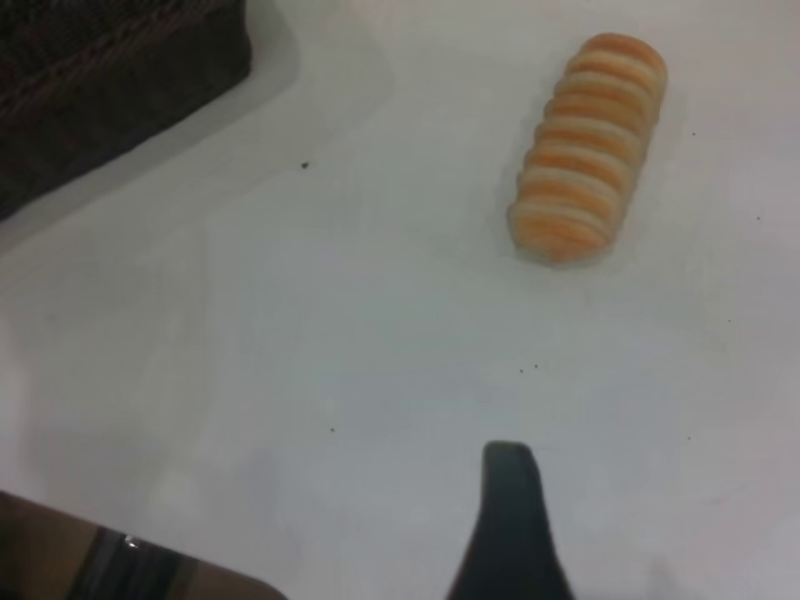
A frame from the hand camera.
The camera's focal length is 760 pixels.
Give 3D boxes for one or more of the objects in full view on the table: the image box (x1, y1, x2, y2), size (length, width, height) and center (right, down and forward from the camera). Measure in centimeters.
golden brown bread roll: [509, 34, 668, 262], [14.0, 6.0, 4.1], [11.0, -8.5, 44.7] cm

